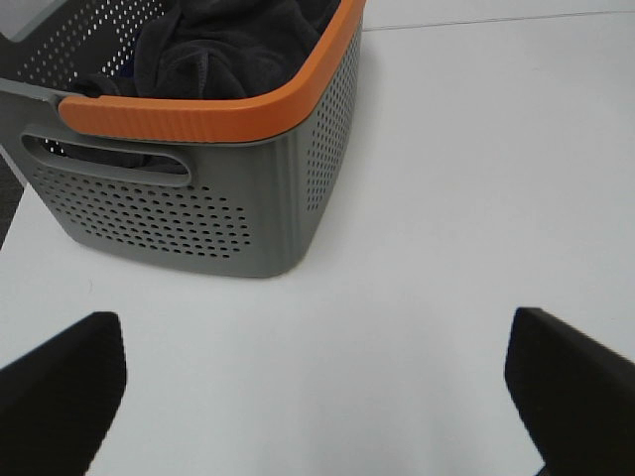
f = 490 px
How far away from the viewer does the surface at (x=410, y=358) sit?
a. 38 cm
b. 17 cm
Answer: a
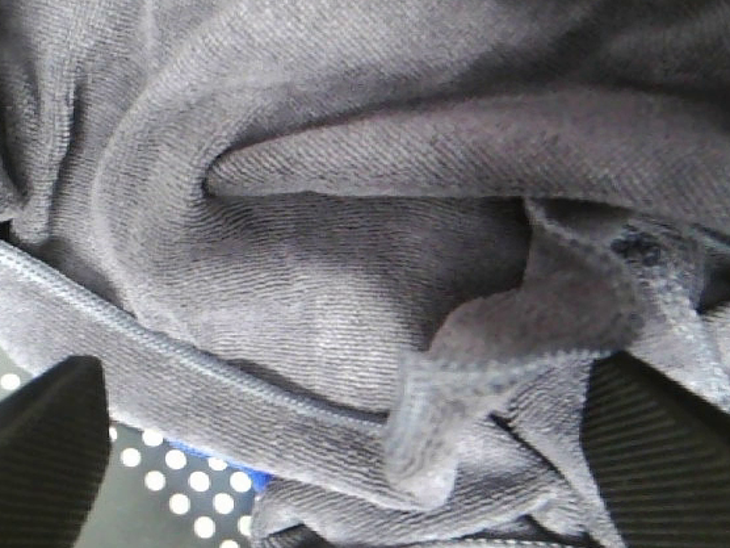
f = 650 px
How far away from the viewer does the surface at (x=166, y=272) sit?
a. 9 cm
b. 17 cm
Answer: b
